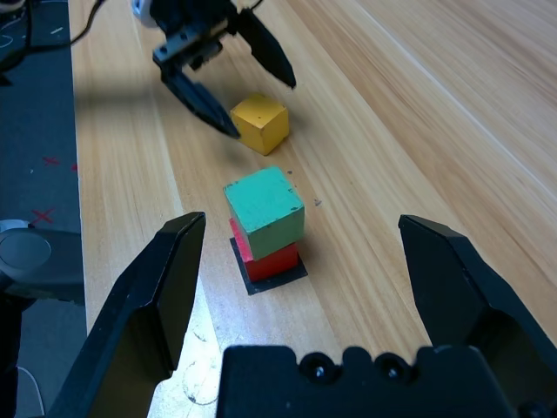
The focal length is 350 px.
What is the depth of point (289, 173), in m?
0.329
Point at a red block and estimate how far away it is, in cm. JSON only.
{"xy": [279, 261], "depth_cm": 25.5}
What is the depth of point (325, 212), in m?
0.302
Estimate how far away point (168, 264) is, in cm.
9.2
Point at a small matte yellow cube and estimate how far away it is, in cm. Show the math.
Location: (259, 117)
Edge pixels: (241, 103), (280, 141)
Size in pixels = √((280 − 241)² + (141 − 103)²) = 54 px
Real size ≈ 5.3 cm
Distance = focal length × real size / size in pixels = 350 × 5.3 / 54 = 34.4 cm
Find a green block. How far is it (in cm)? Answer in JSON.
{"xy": [265, 205], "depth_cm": 21.4}
